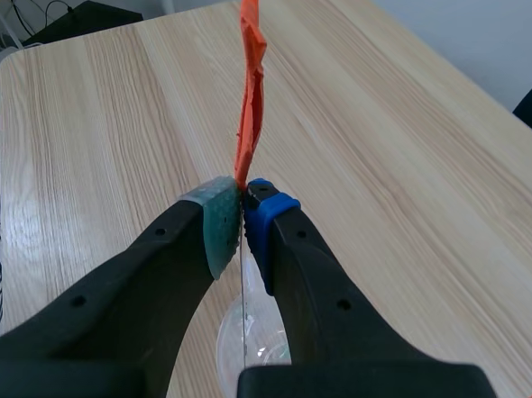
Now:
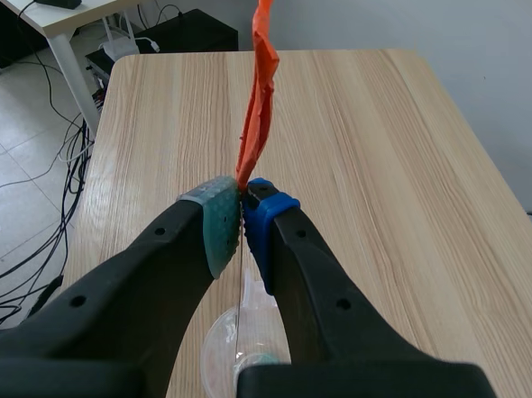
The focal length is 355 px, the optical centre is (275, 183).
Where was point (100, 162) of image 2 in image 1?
[14, 183]
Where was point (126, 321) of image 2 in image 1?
on the gripper
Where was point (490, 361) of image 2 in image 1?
[528, 264]
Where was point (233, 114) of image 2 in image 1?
[163, 86]
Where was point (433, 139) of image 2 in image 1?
[388, 58]
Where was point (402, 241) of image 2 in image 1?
[396, 169]
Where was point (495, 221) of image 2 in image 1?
[478, 122]
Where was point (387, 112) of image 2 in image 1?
[332, 43]
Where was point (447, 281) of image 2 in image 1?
[455, 196]
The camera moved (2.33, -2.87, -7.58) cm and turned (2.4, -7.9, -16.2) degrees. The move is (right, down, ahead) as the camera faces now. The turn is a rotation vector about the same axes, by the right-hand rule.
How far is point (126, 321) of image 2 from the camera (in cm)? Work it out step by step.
Same point in image 1: it moves with the camera, so can't triangulate
Estimated depth ≈ 6.8 cm
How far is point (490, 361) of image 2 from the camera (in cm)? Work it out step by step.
Same point in image 1: (528, 264)
Lens distortion: small
With the camera's turn undone = (528, 264) rotated by (-2.4, 7.9, 16.2) degrees = (574, 374)
Disparity in x = 574 − 490 = 84 px
Pixels from centre = 574 − 275 = 299 px
Depth = (focal length × move right − pixels from centre × move ahead) ÷ disparity = (355 × 2.33 − 299 × (-7.58)) ÷ 84 = (827.15 − (-2266.42)) ÷ 84 = 3093.57 ÷ 84 = 36.8 cm
